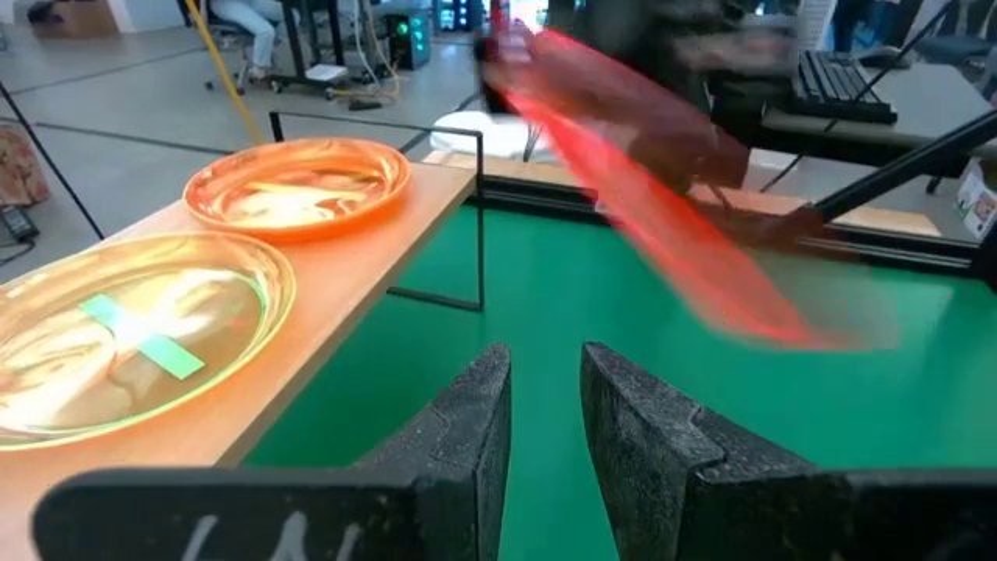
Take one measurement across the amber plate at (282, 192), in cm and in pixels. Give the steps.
Real size ≈ 14.8 cm
Edge pixels: (184, 190), (402, 190)
Apparent size = 402 - 184 = 218 px
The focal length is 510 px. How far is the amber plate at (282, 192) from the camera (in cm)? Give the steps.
Depth = focal length × real size / apparent size = 510 × 14.8 / 218 = 34.6 cm
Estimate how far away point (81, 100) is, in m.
3.52
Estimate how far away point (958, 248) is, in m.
0.58
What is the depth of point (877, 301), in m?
0.52
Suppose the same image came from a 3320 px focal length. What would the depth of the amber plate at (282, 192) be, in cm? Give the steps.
Depth = focal length × real size / apparent size = 3320 × 14.8 / 218 = 225.4 cm
